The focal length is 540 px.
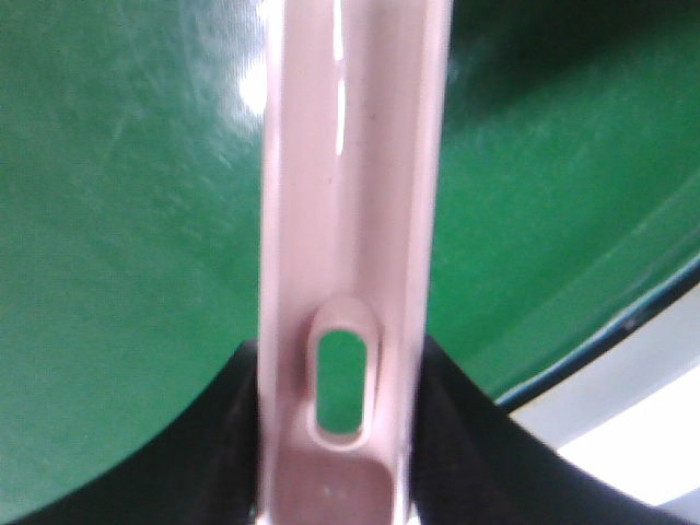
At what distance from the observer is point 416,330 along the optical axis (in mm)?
104

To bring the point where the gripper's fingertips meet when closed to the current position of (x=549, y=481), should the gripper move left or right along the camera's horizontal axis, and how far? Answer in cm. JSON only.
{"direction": "right", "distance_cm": 2.6}

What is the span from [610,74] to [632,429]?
0.473 ft

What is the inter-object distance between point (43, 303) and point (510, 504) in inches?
11.82

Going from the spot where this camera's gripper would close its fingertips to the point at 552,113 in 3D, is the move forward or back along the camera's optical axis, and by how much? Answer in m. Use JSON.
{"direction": "forward", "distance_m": 0.070}

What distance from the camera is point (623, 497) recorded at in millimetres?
65

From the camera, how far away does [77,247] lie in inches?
10.58

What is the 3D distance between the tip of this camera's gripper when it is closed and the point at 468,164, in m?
0.116

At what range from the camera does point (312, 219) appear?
0.353ft

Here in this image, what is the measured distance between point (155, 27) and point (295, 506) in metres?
0.169

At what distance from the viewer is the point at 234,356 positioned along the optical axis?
10.6 cm

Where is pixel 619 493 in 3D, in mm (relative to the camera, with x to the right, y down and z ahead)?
(35, 31, 67)

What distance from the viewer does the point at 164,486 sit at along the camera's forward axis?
0.223ft

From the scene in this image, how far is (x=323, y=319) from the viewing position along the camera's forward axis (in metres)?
0.109

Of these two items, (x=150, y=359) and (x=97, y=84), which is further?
(x=150, y=359)

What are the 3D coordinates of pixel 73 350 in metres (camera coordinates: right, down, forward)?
(-0.155, 0.065, 0.323)

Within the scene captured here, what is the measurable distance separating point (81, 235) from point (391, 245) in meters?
0.206

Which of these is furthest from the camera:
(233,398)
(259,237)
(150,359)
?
(150,359)

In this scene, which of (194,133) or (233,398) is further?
(194,133)

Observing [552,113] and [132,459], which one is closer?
[132,459]

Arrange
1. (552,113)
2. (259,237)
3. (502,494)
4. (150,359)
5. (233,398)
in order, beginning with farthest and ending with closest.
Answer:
(150,359)
(259,237)
(552,113)
(233,398)
(502,494)

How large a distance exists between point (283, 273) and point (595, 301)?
18.0 centimetres

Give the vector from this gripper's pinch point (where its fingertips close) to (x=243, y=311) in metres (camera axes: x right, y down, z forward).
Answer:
(-0.048, 0.006, 0.157)

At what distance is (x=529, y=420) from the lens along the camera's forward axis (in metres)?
0.263

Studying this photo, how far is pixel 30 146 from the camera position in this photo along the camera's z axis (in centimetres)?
23.7

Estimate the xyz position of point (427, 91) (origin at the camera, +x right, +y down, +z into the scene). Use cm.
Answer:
(1.7, -2.8, 10.2)
